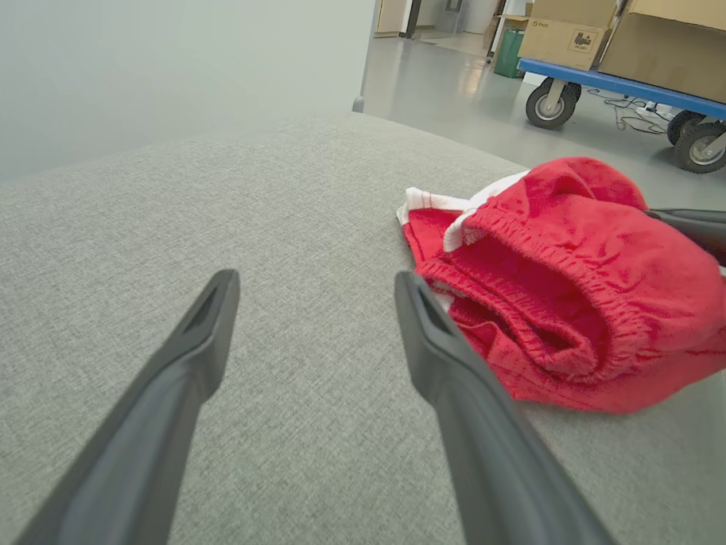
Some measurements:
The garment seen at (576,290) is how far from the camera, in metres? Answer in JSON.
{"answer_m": 0.206}
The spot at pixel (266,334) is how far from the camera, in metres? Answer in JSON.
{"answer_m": 0.179}
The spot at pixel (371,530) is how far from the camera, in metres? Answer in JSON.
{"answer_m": 0.131}
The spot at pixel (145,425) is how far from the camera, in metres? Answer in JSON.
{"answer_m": 0.060}
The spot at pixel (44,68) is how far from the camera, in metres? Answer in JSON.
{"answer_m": 0.441}
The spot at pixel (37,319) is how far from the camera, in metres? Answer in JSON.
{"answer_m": 0.153}
